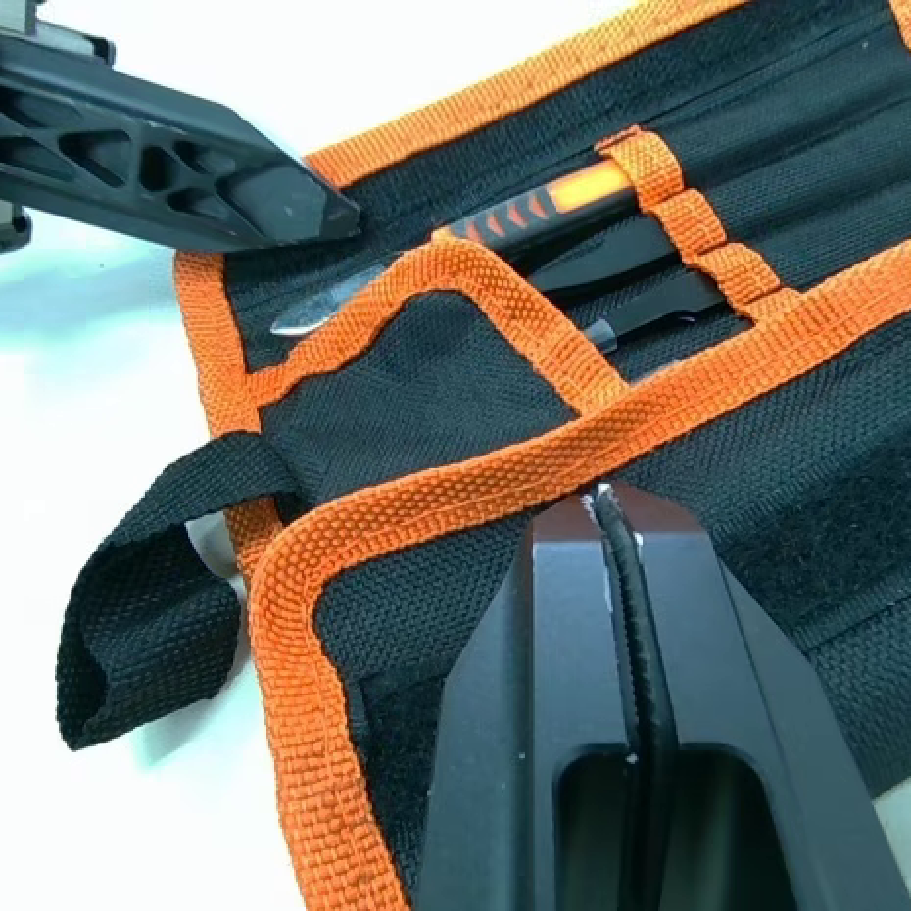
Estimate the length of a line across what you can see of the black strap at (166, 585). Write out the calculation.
Actual span ≈ 5.1 cm
Opposite edges: (110, 737), (223, 436)
Span in pixels = sqrt((223 - 110)^2 + (737 - 436)^2) = 322 px
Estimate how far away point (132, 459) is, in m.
0.145
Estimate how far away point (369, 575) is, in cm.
10.9
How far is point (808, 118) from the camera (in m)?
0.149
